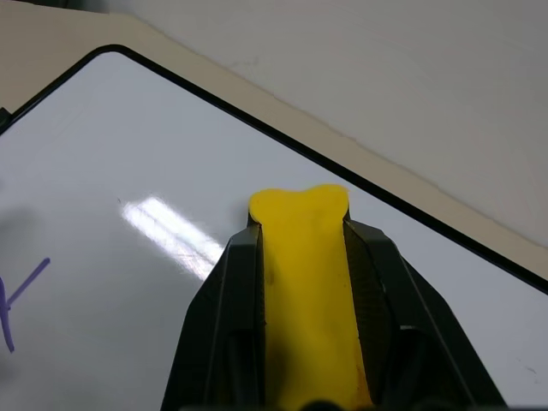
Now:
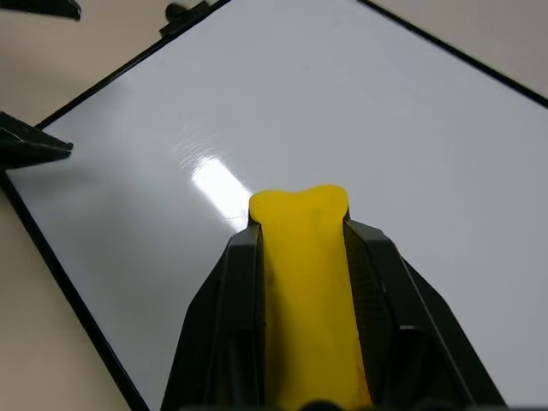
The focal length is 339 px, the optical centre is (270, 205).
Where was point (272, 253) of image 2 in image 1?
moved
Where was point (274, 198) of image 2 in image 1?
moved
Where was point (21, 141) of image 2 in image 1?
out of view
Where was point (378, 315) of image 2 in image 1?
on the gripper
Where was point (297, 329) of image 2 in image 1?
moved
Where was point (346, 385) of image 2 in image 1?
moved
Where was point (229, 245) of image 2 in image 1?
on the gripper
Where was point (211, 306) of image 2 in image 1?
on the gripper
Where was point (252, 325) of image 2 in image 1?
on the gripper
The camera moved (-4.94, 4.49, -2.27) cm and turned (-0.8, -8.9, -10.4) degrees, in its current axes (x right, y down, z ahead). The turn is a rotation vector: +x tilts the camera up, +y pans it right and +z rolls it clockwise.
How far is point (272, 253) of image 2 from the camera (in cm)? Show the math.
In image 1: it moved, so can't triangulate
Depth by eye ≈ 9.6 cm
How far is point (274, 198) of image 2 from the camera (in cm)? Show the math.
In image 1: it moved, so can't triangulate
Depth by eye ≈ 10.5 cm
